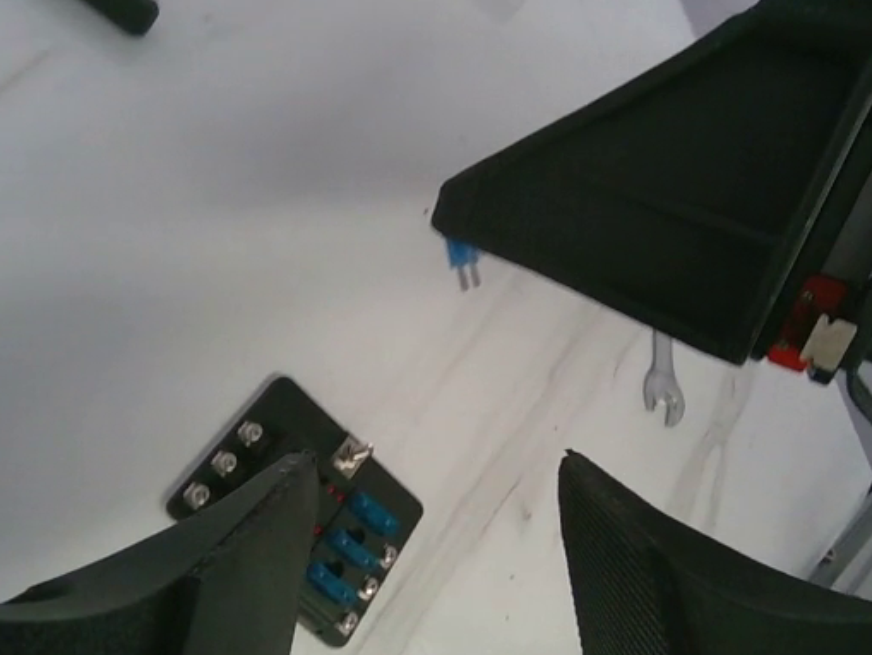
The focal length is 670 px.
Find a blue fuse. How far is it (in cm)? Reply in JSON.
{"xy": [365, 508], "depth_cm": 24.9}
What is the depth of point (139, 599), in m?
0.071
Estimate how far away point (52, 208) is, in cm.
23.5
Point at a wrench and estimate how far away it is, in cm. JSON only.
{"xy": [660, 388], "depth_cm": 41.9}
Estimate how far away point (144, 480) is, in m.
0.230
